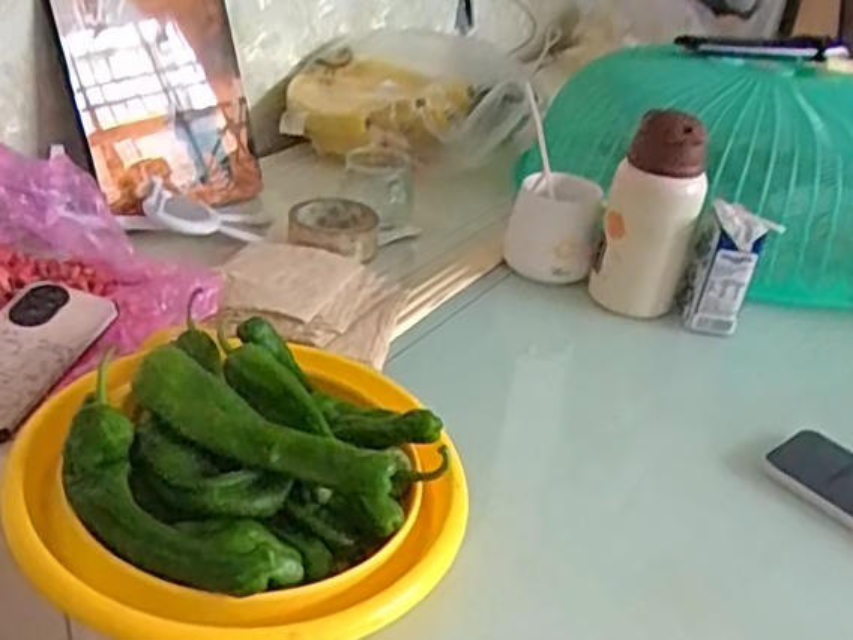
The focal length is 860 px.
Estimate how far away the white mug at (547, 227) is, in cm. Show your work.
Edge pixels: (553, 172), (553, 284)
True size ≈ 10.8 cm
Size in pixels = 284 - 172 = 112 px
Distance = focal length × true size / size in pixels = 860 × 10.8 / 112 = 82.9 cm
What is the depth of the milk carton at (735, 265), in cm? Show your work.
Edge pixels: (748, 210), (688, 330)
True size ≈ 11.9 cm
Size in pixels = √((748 - 688)² + (330 - 210)²) = 134 px
Distance = focal length × true size / size in pixels = 860 × 11.9 / 134 = 76.4 cm
